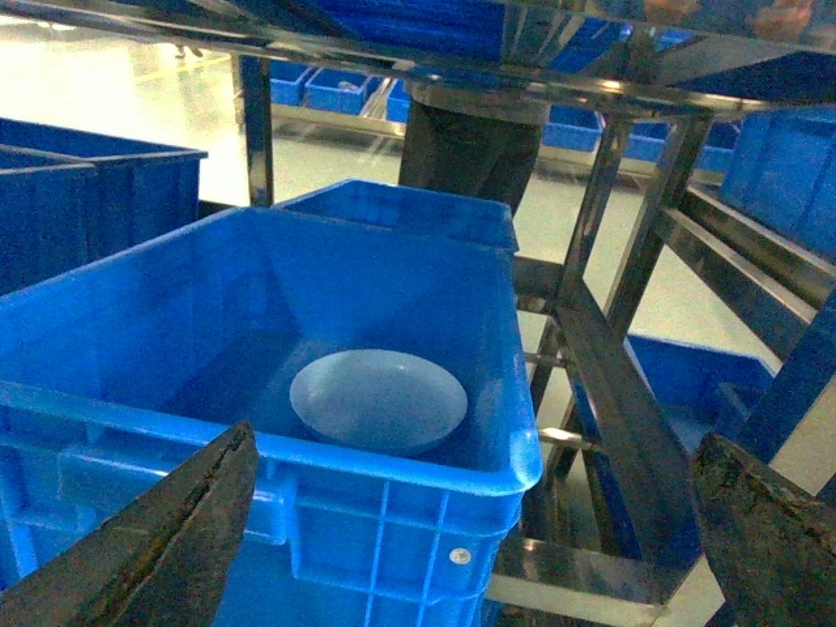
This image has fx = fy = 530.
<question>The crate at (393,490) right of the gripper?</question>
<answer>No.</answer>
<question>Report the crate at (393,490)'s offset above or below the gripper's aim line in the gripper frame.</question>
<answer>Down 111mm.</answer>
